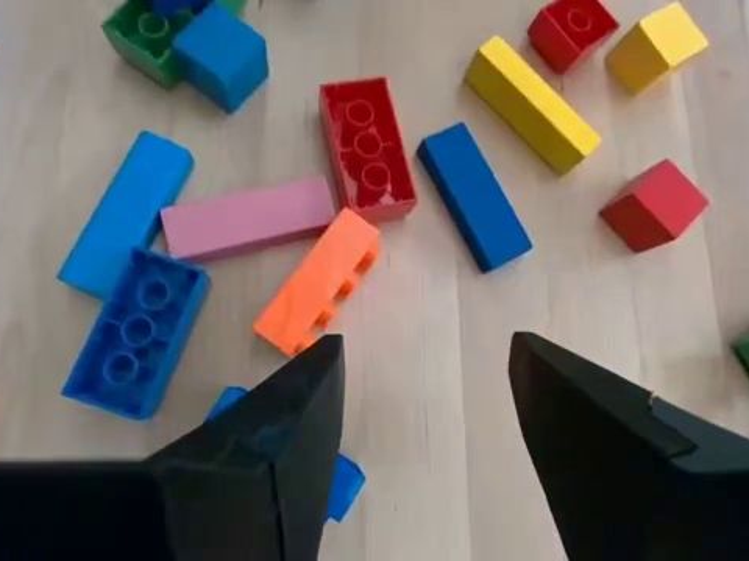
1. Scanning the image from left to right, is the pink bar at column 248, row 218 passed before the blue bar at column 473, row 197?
yes
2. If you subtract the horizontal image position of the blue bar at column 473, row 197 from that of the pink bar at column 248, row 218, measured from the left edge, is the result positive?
no
